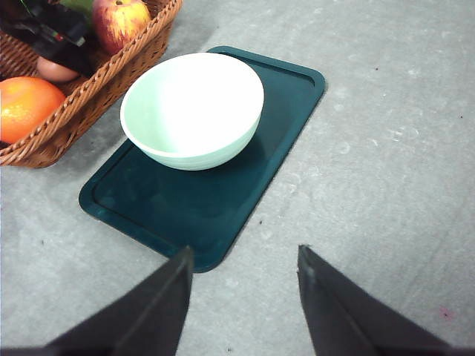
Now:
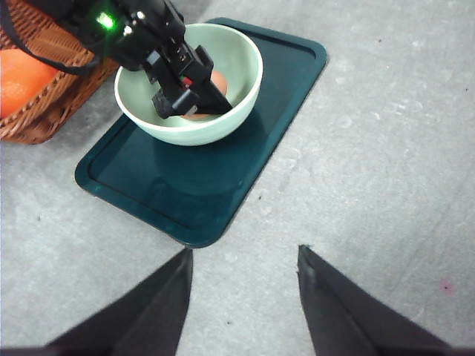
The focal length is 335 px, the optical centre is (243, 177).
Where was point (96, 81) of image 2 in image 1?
[101, 107]
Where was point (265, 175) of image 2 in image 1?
[266, 200]
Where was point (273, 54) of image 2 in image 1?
[273, 82]
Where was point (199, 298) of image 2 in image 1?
[199, 324]
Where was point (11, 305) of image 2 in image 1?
[12, 329]
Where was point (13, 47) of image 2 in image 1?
[22, 72]
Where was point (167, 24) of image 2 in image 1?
moved
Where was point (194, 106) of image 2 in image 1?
moved
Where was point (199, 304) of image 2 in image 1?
[199, 330]
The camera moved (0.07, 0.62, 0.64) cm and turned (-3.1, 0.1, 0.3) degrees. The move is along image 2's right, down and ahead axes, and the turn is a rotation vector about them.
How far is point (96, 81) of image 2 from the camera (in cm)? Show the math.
Match in image 1: (101, 107)
Lens distortion: small
Without the rotation = (101, 107) rotated by (3.1, -0.1, -0.3) degrees = (98, 89)
Shift in y = 89 - 81 = 8 px, too small to triangulate
Depth by eye: about 38.2 cm
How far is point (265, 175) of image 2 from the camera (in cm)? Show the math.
Match in image 1: (266, 200)
Lens distortion: small
Without the rotation = (266, 200) rotated by (3.1, -0.1, -0.3) degrees = (265, 182)
Shift in y = 182 - 175 = 7 px, too small to triangulate
Depth by eye: about 31.3 cm
